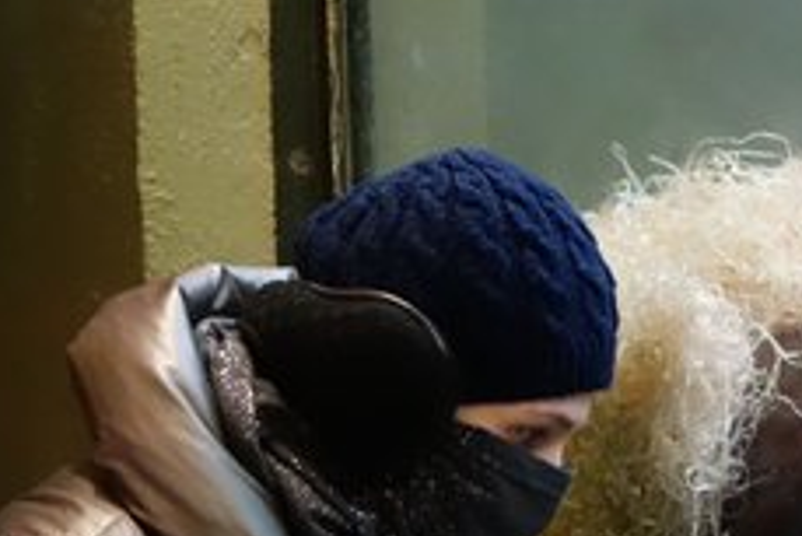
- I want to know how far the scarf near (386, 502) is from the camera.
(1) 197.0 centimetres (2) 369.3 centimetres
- 1
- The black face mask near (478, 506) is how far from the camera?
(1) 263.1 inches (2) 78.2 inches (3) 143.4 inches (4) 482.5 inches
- 2
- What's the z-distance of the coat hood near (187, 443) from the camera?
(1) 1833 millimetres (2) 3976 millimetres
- 1
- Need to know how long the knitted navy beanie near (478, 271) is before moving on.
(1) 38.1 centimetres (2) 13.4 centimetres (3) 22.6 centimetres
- 3
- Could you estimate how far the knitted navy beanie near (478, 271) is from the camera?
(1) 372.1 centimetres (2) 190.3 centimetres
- 2
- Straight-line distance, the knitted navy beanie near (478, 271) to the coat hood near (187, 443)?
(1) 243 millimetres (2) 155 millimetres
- 1
